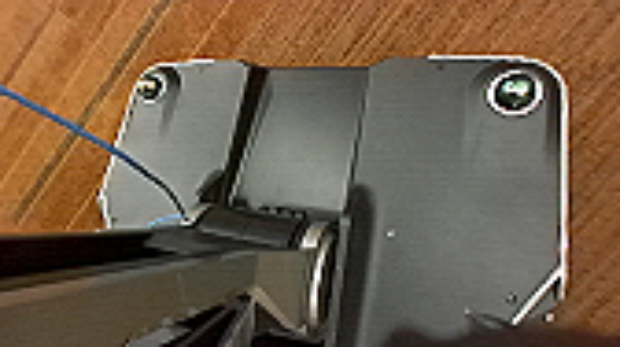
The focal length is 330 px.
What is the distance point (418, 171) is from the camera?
1.353 feet

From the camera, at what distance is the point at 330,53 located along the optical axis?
0.762 metres

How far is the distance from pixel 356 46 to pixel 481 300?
22.14 inches

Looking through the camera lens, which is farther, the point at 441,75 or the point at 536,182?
the point at 441,75

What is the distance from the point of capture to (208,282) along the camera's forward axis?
21.2cm

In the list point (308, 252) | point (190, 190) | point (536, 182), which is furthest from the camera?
point (190, 190)

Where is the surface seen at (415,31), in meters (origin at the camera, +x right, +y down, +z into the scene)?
(0.218, -0.294, 0.688)

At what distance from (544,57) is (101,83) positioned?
1.084m

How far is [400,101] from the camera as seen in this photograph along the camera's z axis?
440mm

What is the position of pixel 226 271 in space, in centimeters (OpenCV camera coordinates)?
(-5.7, 6.8, 23.2)

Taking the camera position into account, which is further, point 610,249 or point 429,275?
point 610,249

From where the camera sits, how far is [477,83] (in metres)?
0.418

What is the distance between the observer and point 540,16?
594mm

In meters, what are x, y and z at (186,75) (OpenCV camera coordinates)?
(-0.207, -0.165, 0.561)

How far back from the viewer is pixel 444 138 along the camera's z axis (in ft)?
1.361

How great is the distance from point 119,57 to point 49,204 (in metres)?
0.452

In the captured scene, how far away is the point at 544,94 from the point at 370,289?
0.309m

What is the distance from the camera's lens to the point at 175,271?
18.2 centimetres

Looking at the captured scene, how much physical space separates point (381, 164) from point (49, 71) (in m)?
1.099

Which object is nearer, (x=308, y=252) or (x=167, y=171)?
(x=308, y=252)

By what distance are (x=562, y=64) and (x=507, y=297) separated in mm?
471

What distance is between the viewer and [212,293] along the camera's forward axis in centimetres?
21.8

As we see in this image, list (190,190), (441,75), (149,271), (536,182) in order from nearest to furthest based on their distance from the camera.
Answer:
(149,271) → (536,182) → (441,75) → (190,190)
